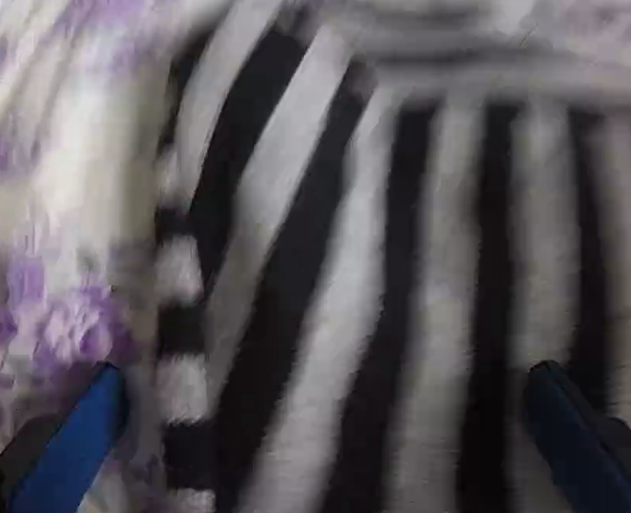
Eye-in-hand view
Question: Depth ordering question: the point at column 357, row 315 in front of the point at column 84, row 63 relative to the camera? (Y/N)
Answer: Y

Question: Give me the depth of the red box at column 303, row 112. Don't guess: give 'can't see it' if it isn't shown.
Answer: can't see it

Question: Give the depth of the point at column 385, row 8 relative to the camera.
Answer: 0.179 m

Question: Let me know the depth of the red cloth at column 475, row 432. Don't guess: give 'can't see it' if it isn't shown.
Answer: can't see it

Question: Is a black-and-white striped garment in the frame? (Y/N)
Answer: Y

